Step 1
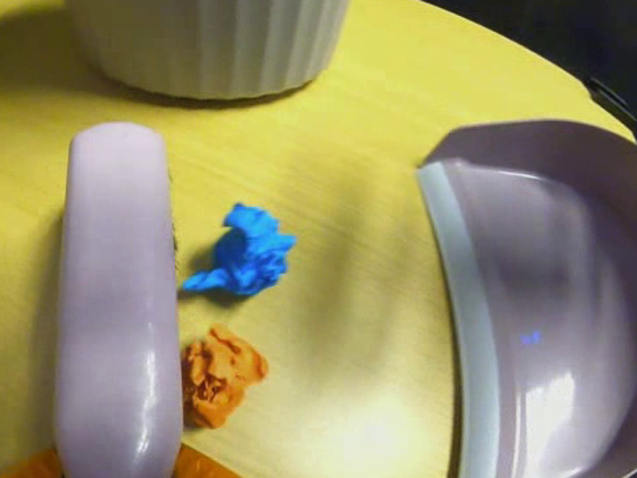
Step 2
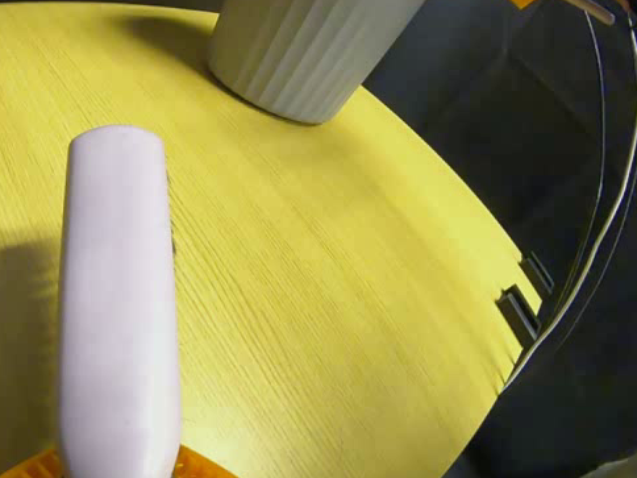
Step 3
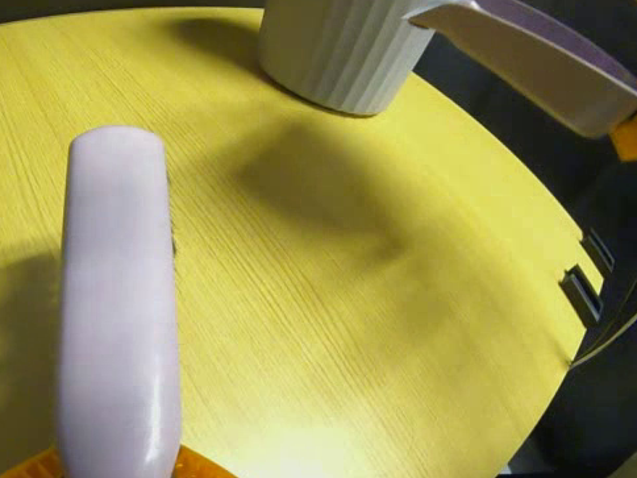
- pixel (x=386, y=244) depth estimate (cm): 36
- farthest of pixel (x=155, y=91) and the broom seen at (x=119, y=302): pixel (x=155, y=91)
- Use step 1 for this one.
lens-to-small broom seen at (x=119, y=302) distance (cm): 11
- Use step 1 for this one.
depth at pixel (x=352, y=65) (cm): 35
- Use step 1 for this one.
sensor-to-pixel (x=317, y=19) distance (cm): 22
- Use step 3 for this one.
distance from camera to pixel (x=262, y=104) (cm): 42
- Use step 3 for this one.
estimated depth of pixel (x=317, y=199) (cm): 35
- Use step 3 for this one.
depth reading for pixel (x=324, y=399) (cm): 25
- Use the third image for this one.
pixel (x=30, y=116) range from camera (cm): 28
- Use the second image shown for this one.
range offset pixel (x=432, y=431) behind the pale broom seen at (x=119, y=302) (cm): 20
